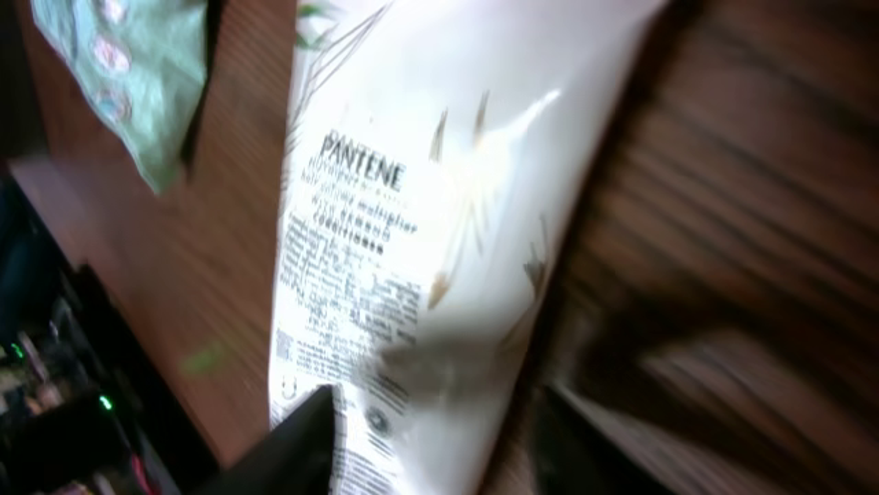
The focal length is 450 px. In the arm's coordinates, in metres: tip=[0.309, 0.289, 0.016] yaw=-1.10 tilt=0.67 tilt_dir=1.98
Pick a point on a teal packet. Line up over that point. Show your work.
Teal packet: pixel (127, 41)
Where the gripper would land: (438, 406)
Error right in the image: about -0.131 m
Error up in the image: about 0.075 m
Image right, in the arm's axes = (cos(yaw), sin(yaw)) = (cos(-1.10), sin(-1.10)) = (0.454, -0.891)
Image up, in the arm's axes = (-sin(yaw), cos(yaw)) = (0.891, 0.454)
Move = error right * image right + error up * image up = -0.131 * (0.454, -0.891) + 0.075 * (0.891, 0.454) = (0.007, 0.151) m
Goal = tip + move = (0.309, 0.289) + (0.007, 0.151) = (0.316, 0.440) m
Length of the move = sqrt(0.007^2 + 0.151^2) = 0.151 m
Already lined up (within 0.02 m)? 0.151 >= 0.02, so no
